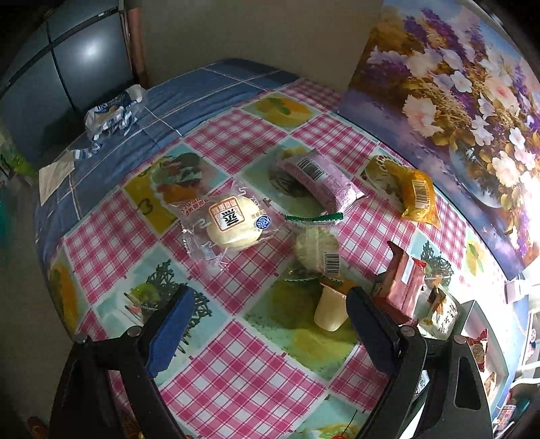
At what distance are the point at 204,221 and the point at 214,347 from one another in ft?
0.396

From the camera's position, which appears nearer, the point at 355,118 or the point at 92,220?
the point at 92,220

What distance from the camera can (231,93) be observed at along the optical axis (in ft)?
1.208

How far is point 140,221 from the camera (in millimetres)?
224

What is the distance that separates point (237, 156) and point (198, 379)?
0.919 ft

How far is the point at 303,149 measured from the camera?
11.62 inches

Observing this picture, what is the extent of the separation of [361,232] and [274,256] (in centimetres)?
11.4

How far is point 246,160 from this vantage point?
0.909 ft

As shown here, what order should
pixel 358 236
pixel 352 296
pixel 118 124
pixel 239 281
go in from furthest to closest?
pixel 118 124 → pixel 358 236 → pixel 239 281 → pixel 352 296

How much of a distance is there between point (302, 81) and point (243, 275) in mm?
485

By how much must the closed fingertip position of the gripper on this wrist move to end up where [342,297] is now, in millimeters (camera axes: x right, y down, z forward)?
(65, 23, 38)

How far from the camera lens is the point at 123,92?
0.315 m

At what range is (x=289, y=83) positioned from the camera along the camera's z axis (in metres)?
0.408

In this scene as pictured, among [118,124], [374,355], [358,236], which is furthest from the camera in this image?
[118,124]

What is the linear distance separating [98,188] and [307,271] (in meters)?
0.332

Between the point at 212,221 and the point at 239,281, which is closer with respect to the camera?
the point at 212,221

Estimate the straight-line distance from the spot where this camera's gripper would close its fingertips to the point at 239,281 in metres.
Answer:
0.081

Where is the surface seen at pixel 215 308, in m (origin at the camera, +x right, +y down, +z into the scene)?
(-0.053, 0.075, 0.191)

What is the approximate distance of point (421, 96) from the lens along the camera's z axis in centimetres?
22.8

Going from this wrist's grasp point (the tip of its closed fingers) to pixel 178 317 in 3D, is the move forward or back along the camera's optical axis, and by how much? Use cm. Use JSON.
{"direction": "back", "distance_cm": 4.4}

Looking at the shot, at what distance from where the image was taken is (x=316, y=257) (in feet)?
0.660

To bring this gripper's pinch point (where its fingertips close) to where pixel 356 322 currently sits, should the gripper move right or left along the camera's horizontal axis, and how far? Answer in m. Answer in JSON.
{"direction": "right", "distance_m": 0.045}

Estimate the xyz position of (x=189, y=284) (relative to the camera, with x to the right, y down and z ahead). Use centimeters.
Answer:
(-8.2, 5.4, 19.8)

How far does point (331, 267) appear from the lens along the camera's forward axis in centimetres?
19.8

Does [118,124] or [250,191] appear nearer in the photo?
[250,191]

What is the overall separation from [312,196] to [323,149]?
0.098m

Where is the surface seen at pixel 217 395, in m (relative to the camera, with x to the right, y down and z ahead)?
(-0.049, 0.157, 0.149)
